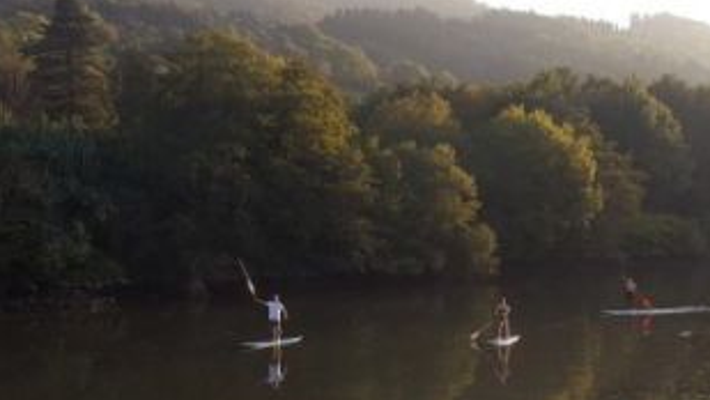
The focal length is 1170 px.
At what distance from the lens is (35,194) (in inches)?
1654

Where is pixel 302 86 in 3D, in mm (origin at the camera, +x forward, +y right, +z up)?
(48480, -2111, 4614)

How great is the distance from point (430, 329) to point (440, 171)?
57.3 feet

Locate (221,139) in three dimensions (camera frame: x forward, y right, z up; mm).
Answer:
(46598, -5153, 2349)

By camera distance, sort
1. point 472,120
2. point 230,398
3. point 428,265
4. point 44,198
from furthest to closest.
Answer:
point 472,120 → point 428,265 → point 44,198 → point 230,398

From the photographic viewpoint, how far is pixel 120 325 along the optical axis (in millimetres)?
36115

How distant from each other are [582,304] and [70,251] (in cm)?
1813

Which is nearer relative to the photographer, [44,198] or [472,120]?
[44,198]

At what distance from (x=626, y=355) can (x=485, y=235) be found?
942 inches

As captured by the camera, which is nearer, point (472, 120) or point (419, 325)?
point (419, 325)

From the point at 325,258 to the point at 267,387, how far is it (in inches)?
965

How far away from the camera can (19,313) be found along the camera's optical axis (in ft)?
128

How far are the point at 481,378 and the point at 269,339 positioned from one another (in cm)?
798

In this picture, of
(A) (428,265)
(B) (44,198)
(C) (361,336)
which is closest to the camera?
(C) (361,336)

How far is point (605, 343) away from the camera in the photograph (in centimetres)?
3079

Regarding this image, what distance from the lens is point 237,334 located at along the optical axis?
33.0m

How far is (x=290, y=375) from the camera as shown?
1007 inches

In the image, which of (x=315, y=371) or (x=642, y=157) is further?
(x=642, y=157)

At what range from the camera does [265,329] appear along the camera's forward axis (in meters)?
34.3

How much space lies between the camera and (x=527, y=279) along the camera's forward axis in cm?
5368

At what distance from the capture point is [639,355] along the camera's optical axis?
28.4 m

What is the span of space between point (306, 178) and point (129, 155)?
7091mm

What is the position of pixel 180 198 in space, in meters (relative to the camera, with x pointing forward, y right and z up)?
(47.10, -6.84, 0.02)
